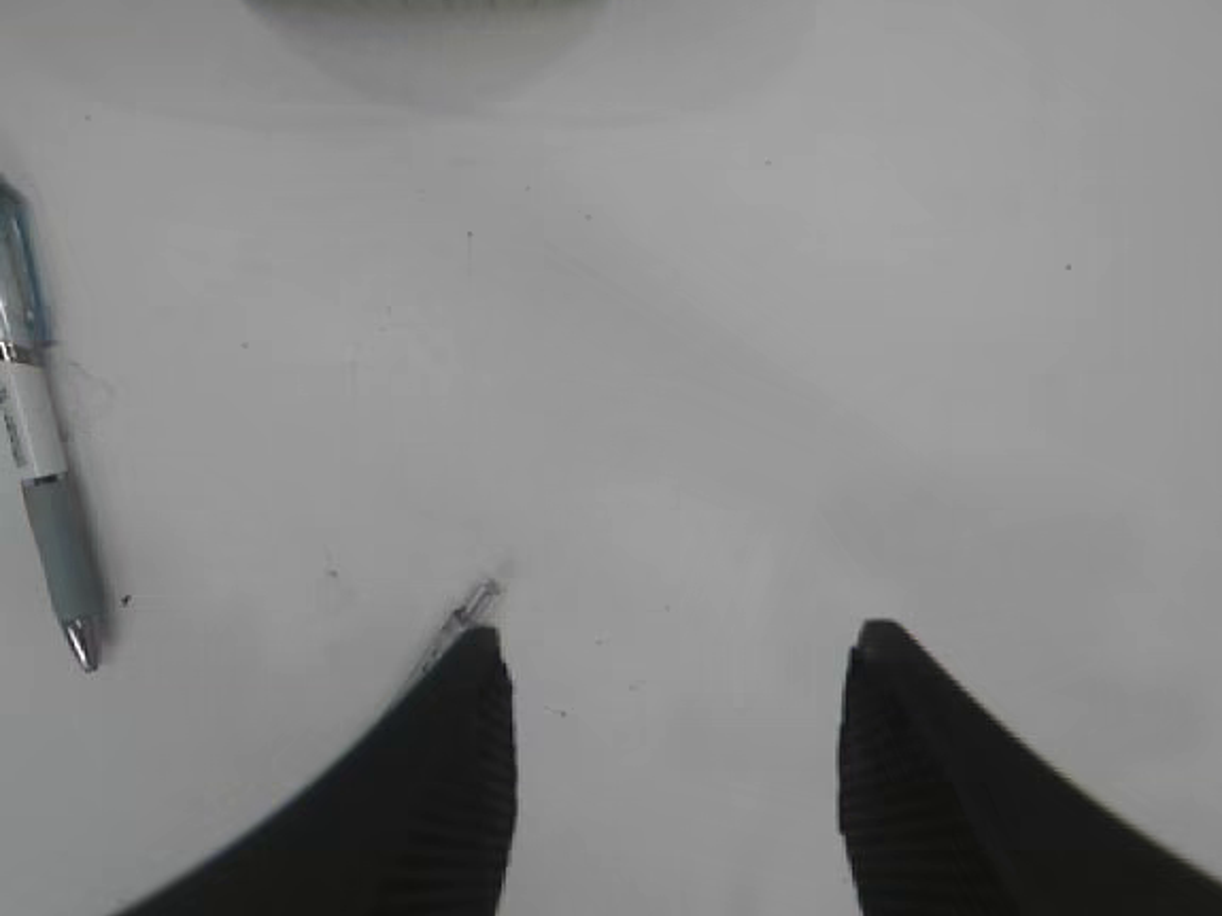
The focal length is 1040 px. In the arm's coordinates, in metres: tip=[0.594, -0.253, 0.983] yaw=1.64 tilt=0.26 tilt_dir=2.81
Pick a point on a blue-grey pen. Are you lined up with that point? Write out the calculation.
Blue-grey pen: pixel (26, 400)
Spot straight below the gripper: (593, 400)
Error right in the picture ≈ -0.151 m
Error up in the picture ≈ 0.004 m
Picture right, in the arm's axes = (cos(yaw), sin(yaw)) = (cos(1.64), sin(1.64)) = (-0.069, 0.998)
Picture up, in the arm's axes = (-sin(yaw), cos(yaw)) = (-0.998, -0.069)
Move = error right × picture right + error up × picture up = -0.151 × (-0.069, 0.998) + 0.004 × (-0.998, -0.069) = (0.006, -0.151) m
New position = tip + move = (0.594, -0.253) + (0.006, -0.151) = (0.600, -0.404) m
Distance to move = √(0.006² + (-0.151)²) = 0.151 m
Lined up (within 0.02 m)? 0.151 ≥ 0.02, so no
